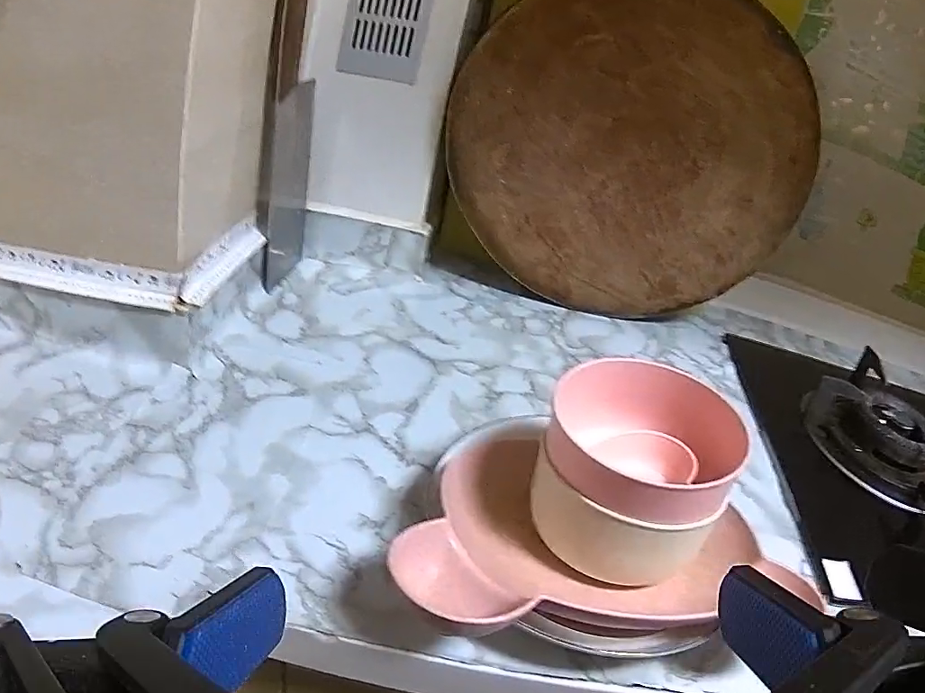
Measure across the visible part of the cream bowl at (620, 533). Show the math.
Actual size ≈ 9.8 cm
Edge pixels: (531, 488), (695, 555)
Size in pixels = √((695 − 531)² + (555 − 488)²) = 177 px
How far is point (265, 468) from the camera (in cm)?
41.5
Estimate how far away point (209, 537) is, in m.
0.36
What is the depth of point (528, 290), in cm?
72.9
